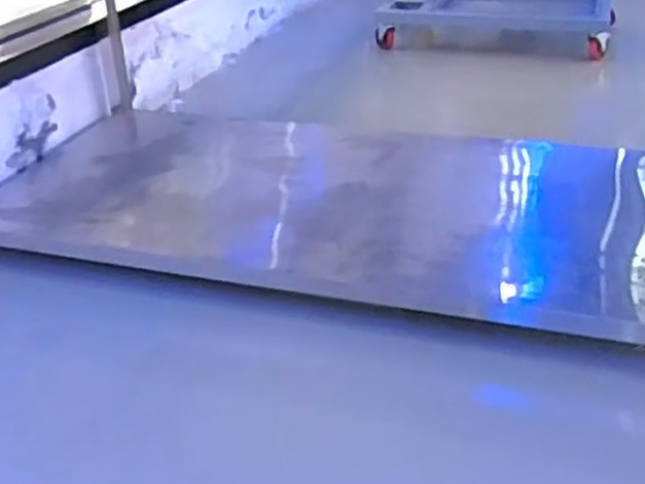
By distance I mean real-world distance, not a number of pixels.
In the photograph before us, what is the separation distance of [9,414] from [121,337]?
322 millimetres

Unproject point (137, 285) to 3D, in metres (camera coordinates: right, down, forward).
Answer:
(-0.436, 0.099, 1.886)

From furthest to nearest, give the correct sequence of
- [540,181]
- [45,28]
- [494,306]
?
[45,28] > [540,181] > [494,306]

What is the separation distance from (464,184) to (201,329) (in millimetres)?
694

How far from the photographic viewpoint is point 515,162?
71.97 inches

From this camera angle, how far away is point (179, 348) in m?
1.870

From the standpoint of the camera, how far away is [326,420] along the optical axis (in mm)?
1734

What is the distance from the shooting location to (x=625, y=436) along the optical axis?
1496 mm

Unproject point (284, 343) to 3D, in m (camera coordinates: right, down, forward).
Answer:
(-0.082, 0.218, 1.762)

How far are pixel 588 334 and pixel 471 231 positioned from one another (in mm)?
352

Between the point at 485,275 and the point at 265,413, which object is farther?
the point at 265,413

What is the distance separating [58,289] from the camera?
1.905 meters

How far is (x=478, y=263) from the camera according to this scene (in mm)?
1656

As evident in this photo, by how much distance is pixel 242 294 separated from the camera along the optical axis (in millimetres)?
1796

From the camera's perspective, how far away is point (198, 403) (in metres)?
1.867

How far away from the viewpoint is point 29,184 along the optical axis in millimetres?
2126

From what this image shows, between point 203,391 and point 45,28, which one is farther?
point 45,28

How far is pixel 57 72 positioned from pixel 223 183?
0.639 meters

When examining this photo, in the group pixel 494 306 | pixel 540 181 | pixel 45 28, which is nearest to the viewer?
pixel 494 306

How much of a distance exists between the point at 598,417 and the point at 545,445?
117mm

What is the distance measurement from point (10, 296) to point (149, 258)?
1.164 ft

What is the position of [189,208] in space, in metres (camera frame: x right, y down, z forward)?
(-0.317, -0.084, 1.895)
